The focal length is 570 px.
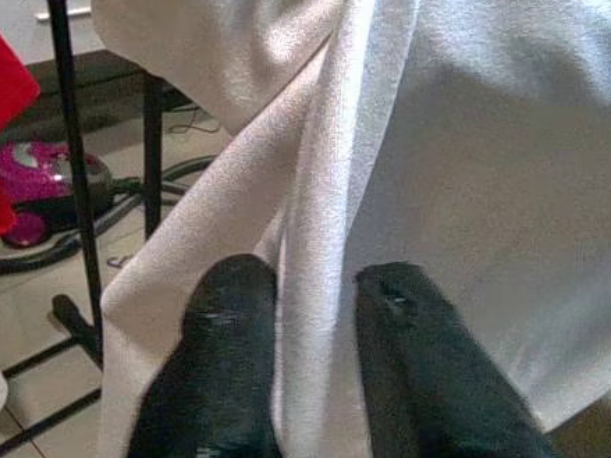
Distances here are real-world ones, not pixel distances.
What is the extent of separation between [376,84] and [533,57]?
3.6 centimetres

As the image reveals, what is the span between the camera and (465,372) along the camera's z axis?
2.65 inches

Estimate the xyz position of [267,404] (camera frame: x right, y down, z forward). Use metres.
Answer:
(-0.004, 0.020, 0.064)

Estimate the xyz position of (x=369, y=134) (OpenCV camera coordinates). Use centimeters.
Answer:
(1.0, -1.5, 8.8)

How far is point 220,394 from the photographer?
62 mm

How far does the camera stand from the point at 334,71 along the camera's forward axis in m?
0.08

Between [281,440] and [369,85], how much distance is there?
0.06 metres

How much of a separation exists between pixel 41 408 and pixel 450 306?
97.1cm

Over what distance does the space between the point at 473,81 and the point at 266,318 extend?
5.9 cm

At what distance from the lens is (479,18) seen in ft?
0.32

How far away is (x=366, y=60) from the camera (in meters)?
0.09

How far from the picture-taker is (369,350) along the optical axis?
7.8 centimetres

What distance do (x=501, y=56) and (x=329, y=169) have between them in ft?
0.14

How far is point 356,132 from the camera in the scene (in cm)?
8.6

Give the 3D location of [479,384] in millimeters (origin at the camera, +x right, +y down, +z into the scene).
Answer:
(20, 18, 66)

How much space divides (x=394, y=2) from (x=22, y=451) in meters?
0.95

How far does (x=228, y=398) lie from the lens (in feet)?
0.20

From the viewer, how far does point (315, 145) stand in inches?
3.23
